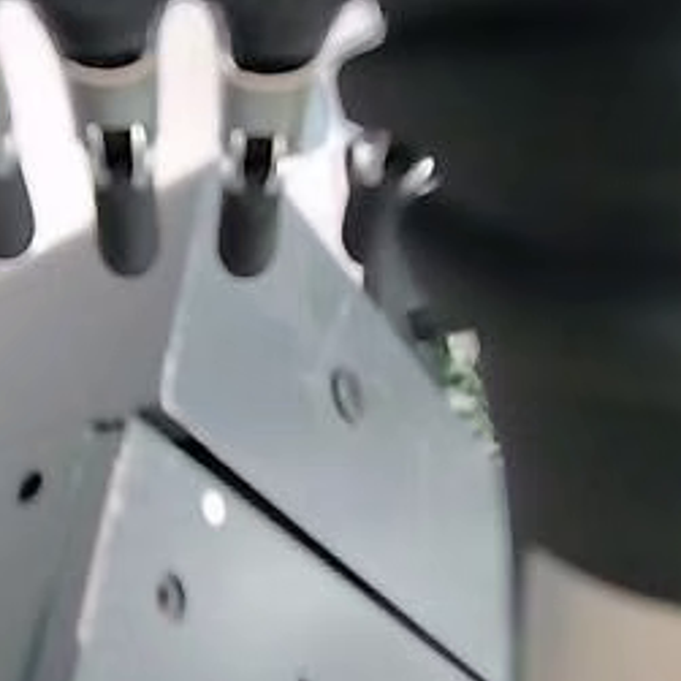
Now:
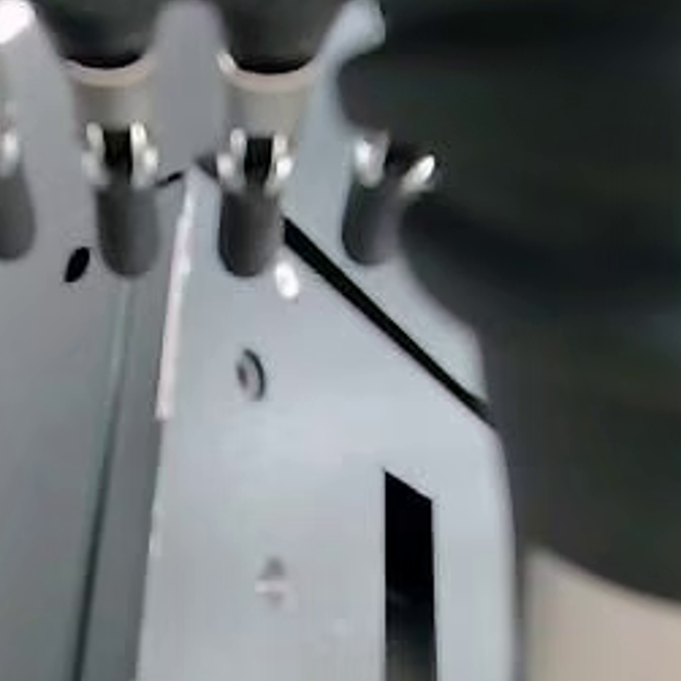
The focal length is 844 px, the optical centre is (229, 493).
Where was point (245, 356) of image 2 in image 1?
[168, 580]
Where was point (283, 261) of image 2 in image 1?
[213, 490]
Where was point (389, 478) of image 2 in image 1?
out of view
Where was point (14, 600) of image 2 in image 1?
out of view
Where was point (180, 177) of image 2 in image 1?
[120, 425]
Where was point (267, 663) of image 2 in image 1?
out of view
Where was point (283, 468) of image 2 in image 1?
out of view
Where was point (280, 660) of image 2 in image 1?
out of view
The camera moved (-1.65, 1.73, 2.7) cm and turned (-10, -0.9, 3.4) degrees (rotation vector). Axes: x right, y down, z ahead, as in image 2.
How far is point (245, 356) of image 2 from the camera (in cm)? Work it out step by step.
In image 1: (168, 580)
Lens distortion: small
Without the rotation = (168, 580) rotated by (10, 0.9, -3.4) degrees = (182, 435)
Shift in y = 435 - 356 = 79 px
Pixels from centre = 435 - 493 = -58 px
Depth = (focal length * move down - pixels from centre * move ahead) / shift = (844 * 1.73 - (-58) * 2.7) / 79 = (1460.12 - (-156.6)) / 79 = 1616.72 / 79 = 20.5 cm
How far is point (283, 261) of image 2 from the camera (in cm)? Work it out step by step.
In image 1: (213, 490)
Lens distortion: small
Without the rotation = (213, 490) rotated by (10, 0.9, -3.4) degrees = (222, 342)
Shift in y = 342 - 261 = 81 px
Pixels from centre = 342 - 493 = -151 px
Depth = (focal length * move down - pixels from centre * move ahead) / shift = (844 * 1.73 - (-151) * 2.7) / 81 = (1460.12 - (-407.7)) / 81 = 1867.82 / 81 = 23.1 cm
